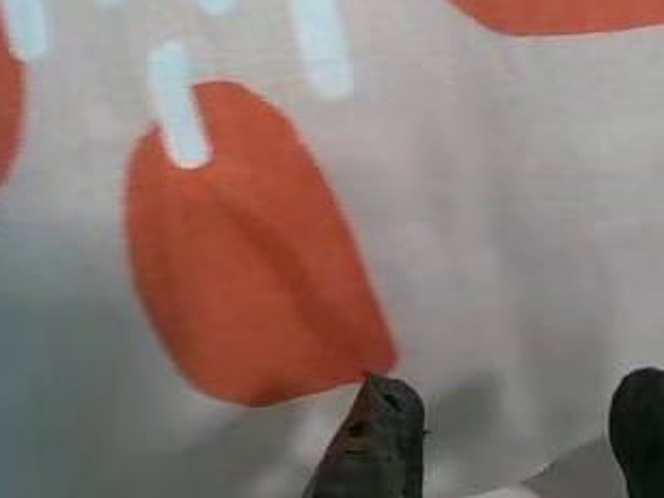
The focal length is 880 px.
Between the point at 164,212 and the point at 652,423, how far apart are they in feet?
0.25

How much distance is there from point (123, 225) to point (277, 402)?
0.125ft

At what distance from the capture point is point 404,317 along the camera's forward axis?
0.444 ft

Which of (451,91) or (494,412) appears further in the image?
(494,412)

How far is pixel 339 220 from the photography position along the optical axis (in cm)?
12.9

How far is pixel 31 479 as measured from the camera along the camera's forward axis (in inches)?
6.62

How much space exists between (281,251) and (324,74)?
27 millimetres

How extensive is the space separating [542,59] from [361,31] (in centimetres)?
2.4

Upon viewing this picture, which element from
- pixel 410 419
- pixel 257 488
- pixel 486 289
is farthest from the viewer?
pixel 257 488

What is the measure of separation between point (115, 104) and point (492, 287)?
2.38 inches

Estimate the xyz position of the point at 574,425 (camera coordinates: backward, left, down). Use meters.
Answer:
(-0.148, -0.043, 0.031)

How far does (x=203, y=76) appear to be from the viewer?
126 mm

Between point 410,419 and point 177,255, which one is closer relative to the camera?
point 410,419

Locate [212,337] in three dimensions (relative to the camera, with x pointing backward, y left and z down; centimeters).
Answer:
(-14.0, 1.8, 1.4)

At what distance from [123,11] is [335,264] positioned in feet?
0.15

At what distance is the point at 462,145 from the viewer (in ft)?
0.40

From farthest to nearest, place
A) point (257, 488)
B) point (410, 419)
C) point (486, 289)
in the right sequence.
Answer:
point (257, 488) → point (486, 289) → point (410, 419)

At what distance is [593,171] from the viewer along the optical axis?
0.390 feet

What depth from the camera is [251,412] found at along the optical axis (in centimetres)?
15.0

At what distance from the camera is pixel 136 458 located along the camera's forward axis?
6.23 inches

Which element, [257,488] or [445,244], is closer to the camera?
[445,244]

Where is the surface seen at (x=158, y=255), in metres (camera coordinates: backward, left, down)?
(-0.136, 0.025, 0.001)

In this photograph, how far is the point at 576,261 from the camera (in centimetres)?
12.5
